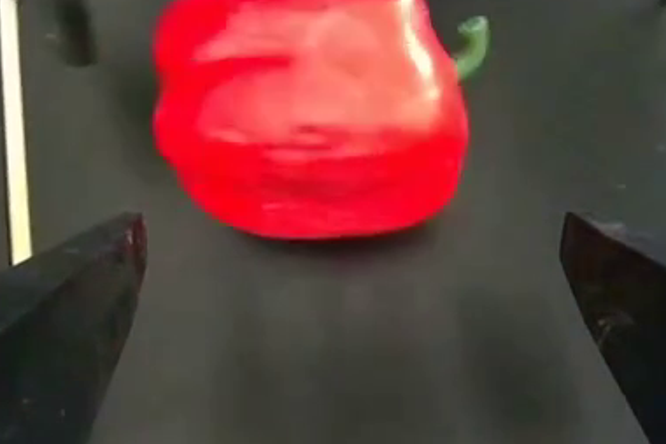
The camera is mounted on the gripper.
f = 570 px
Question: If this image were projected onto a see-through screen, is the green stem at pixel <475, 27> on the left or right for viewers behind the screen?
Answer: Left.

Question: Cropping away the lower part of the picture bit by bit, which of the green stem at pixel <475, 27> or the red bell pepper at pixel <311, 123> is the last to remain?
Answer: The green stem.

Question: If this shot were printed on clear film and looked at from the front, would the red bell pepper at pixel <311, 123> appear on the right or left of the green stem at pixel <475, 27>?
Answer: Left.

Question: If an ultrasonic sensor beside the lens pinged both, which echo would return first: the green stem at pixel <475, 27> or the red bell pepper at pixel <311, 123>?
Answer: The red bell pepper.

